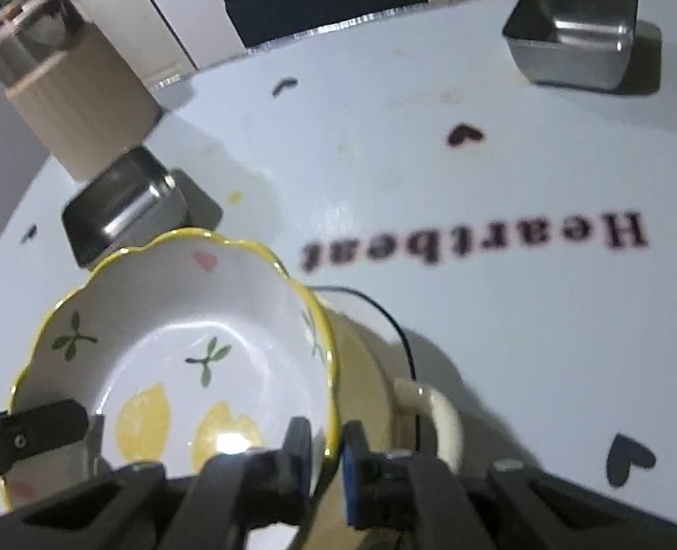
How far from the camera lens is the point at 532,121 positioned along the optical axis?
0.352 meters

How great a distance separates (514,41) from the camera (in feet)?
1.112

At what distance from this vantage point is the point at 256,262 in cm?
17.8

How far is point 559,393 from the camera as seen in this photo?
0.753 ft

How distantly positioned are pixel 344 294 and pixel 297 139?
19.1cm

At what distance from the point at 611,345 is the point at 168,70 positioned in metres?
2.584

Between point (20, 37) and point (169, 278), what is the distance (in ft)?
1.437

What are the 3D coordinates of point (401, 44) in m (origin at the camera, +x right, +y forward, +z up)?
(0.066, 0.488, 0.243)

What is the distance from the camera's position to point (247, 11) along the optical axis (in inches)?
35.52

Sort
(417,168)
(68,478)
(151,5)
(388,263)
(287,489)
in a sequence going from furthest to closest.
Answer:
(151,5) → (417,168) → (388,263) → (68,478) → (287,489)

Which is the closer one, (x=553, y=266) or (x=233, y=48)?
(x=553, y=266)

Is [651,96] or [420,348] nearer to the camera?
[420,348]

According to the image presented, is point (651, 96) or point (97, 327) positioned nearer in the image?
point (97, 327)

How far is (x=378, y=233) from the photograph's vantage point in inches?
13.32

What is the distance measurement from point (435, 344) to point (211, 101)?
43.1cm

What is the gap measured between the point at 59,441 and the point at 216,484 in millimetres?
139

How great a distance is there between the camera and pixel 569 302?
0.843ft

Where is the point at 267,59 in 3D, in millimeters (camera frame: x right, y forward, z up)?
(-86, 578, 267)

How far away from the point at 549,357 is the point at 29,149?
1232 mm

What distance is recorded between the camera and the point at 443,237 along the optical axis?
0.316m

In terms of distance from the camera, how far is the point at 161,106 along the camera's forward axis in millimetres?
611

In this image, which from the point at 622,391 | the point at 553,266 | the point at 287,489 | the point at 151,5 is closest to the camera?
the point at 287,489

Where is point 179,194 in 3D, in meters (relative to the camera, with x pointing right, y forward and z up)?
(-0.127, 0.389, 0.066)
